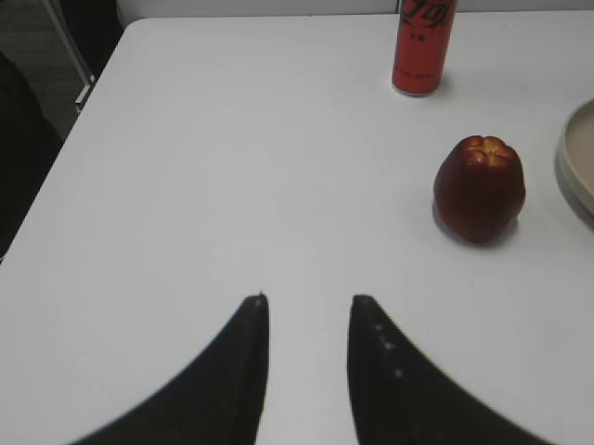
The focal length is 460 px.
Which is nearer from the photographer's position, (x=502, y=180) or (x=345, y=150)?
(x=502, y=180)

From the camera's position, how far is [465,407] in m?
0.072

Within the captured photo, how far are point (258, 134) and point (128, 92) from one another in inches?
6.72

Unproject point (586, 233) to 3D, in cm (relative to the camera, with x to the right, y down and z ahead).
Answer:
(24.3, 2.2, 38.8)

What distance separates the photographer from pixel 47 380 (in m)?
0.320

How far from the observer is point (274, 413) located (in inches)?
12.05

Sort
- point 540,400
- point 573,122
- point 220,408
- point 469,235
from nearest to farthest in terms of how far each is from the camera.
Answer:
point 220,408 → point 540,400 → point 469,235 → point 573,122

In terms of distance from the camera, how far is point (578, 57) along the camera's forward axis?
1.807 feet

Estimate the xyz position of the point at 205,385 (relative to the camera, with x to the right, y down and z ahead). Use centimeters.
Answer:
(-1.5, 2.9, 7.6)

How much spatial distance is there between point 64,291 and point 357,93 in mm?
354

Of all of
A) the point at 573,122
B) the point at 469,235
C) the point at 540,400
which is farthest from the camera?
the point at 573,122

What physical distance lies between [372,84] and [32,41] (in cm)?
205.6

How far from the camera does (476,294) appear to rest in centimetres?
35.5

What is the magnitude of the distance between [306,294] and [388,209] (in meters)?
0.111

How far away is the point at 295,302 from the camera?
351 mm

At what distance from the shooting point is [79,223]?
402 millimetres

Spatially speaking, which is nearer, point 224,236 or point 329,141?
point 224,236

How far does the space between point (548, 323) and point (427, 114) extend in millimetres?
242

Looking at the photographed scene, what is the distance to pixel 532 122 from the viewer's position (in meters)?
0.479

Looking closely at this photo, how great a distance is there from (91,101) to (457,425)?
536 mm

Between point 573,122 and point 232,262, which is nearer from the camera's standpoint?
point 232,262

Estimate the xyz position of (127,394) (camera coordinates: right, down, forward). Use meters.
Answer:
(-0.116, 0.128, 0.314)

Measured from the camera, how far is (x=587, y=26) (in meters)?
0.596
